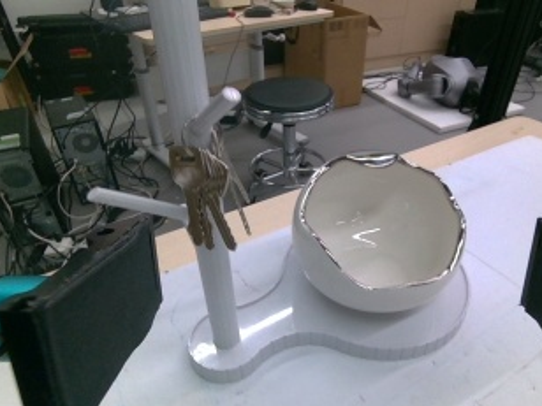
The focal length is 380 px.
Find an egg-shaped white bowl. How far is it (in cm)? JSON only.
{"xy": [379, 222], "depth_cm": 35.5}
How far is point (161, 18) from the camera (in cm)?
15.3
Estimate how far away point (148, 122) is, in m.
1.69
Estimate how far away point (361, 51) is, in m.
2.20
